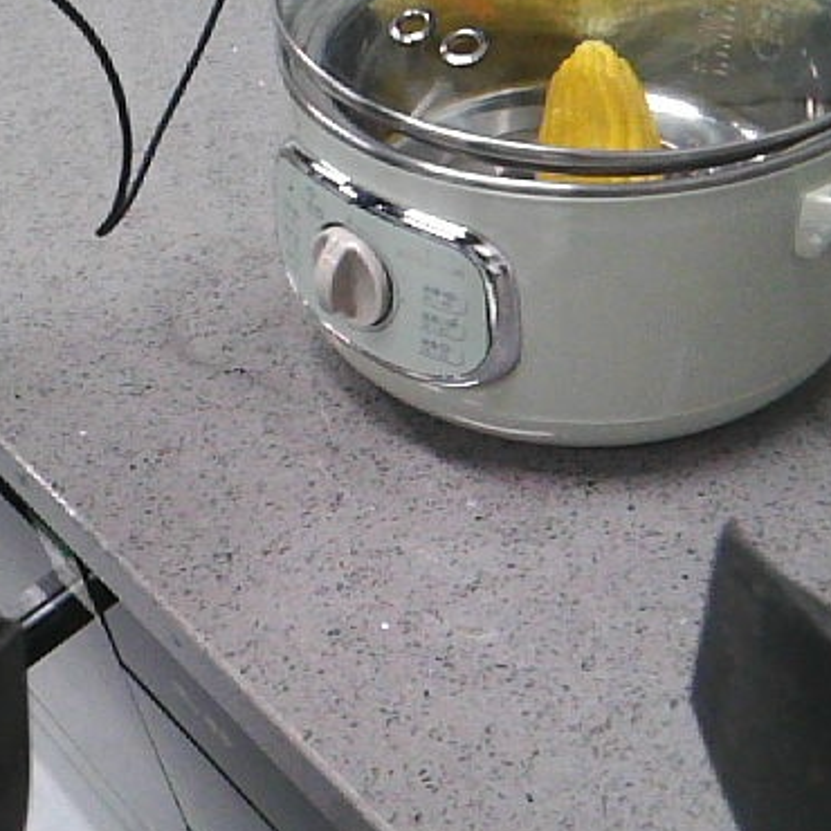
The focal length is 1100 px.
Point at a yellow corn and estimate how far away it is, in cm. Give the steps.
Pixel: (596, 97)
Opposite edges: (546, 91), (647, 97)
Apparent size = √((647 − 546)² + (97 − 91)²) = 101 px
Real size ≈ 4.4 cm
Depth = focal length × real size / apparent size = 1100 × 4.4 / 101 = 47.9 cm
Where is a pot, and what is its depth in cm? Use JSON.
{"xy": [632, 322], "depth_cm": 36.8}
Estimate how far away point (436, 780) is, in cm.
34.6
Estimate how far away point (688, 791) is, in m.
0.34
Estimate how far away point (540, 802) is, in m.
0.34
